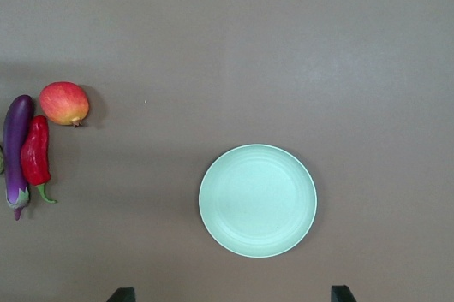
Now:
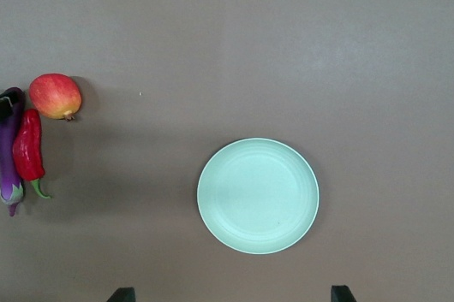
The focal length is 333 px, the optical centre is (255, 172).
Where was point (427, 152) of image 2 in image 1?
[420, 159]
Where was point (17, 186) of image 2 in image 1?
[23, 190]
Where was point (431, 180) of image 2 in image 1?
[424, 186]
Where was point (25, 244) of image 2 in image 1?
[28, 248]
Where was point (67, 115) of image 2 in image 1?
[75, 121]
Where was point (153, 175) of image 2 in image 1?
[156, 180]
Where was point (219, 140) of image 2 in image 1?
[221, 146]
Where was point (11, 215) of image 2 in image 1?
[16, 219]
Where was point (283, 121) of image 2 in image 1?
[282, 128]
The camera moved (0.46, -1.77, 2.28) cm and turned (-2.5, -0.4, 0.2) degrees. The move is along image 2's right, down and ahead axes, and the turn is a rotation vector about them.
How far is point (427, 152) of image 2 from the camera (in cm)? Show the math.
Same point in image 1: (420, 159)
Lens distortion: small
Without the rotation = (420, 159) rotated by (2.5, 0.4, -0.2) degrees = (423, 144)
Parallax in y = 144 - 152 = -8 px, too small to triangulate
Depth ~ 59.2 cm
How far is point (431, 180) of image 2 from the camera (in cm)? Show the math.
Same point in image 1: (424, 186)
Lens distortion: small
Without the rotation = (424, 186) rotated by (2.5, 0.4, -0.2) degrees = (427, 171)
Parallax in y = 171 - 180 = -9 px, too small to triangulate
Depth ~ 60.4 cm
